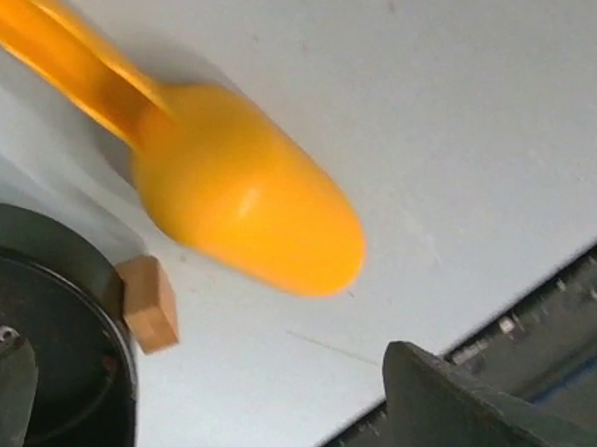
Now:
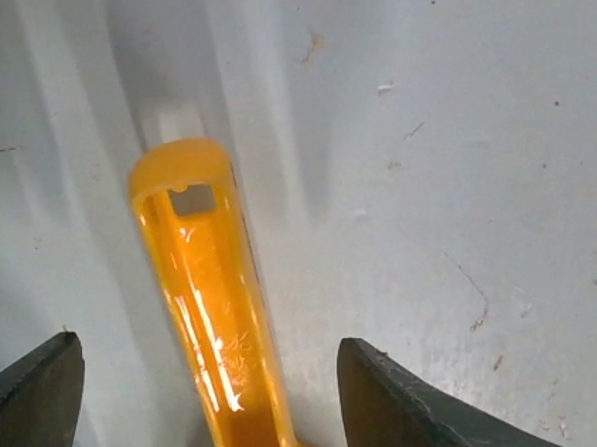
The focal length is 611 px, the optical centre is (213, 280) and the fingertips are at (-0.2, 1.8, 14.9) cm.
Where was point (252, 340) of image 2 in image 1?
[48, 15]
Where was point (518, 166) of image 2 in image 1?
out of view
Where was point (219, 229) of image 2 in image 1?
out of view
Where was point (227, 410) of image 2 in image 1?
[95, 96]
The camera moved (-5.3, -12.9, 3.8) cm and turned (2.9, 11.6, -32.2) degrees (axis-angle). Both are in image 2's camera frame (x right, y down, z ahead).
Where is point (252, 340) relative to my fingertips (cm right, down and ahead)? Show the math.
Same point in image 1: (48, 15)
Lens distortion: small
Without the rotation = (48, 15) rotated by (-2.9, -11.6, 32.2) degrees = (88, -45)
Shift in y = -45 - 340 = -385 px
Pixels from centre = -45 - 280 = -325 px
Depth = (focal length · move down - pixels from centre · move ahead) / shift = (611 · (-12.9) - (-325) · 3.8) / (-385) = (-7881.9 - (-1235)) / (-385) = -6646.9 / (-385) = 17.3 cm
Right of the camera = (x - centre x) · depth / focal length = (252 - 213) · 17.3 / 611 = 1.1 cm
Down from the camera = (y - centre y) · depth / focal length = (340 - 280) · 17.3 / 611 = 1.7 cm
Offset = (right, down, depth) - fingertips = (1.1, 1.7, 17.3) - (-0.2, 1.8, 14.9) = (1.3, -0.1, 2.4) cm
Would closing now pinch that exact spot? maybe
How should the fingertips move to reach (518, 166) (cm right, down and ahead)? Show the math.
Same point in image 1: out of view, so can't triangulate
Estimated depth ≈ 15.6 cm
Right of the camera = (x - centre x) · depth / focal length = (518 - 213) · 15.6 / 611 = 7.8 cm
Down from the camera = (y - centre y) · depth / focal length = (166 - 280) · 15.6 / 611 = -2.9 cm
Offset = (right, down, depth) - fingertips = (7.8, -2.9, 15.6) - (-0.2, 1.8, 14.9) = (8.0, -4.7, 0.7) cm
Would closing now pinch that exact spot? no
